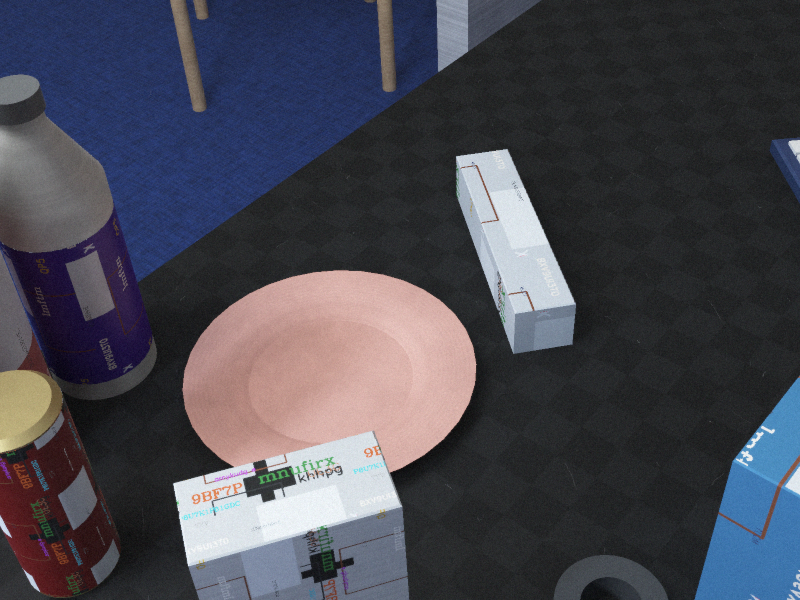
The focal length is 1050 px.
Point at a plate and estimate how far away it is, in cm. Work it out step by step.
Pixel: (329, 369)
Edge pixels: (186, 365), (475, 374)
Apparent size = sqrt((475 - 186)^2 + (374 - 365)^2) = 289 px
Real size ≈ 18.9 cm
Distance = focal length * real size / apparent size = 1050 * 18.9 / 289 = 68.7 cm
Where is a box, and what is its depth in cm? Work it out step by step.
Pixel: (514, 253)
Edge pixels: (481, 262), (546, 238)
Apparent size = sqrt((546 - 481)^2 + (262 - 238)^2) = 69 px
Real size ≈ 5.0 cm
Distance = focal length * real size / apparent size = 1050 * 5.0 / 69 = 76.1 cm
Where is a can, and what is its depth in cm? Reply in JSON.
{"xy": [51, 491], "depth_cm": 51.6}
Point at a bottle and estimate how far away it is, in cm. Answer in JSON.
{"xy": [68, 252], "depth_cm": 60.2}
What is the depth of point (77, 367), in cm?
66.3
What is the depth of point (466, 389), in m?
0.657
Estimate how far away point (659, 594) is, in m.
0.541
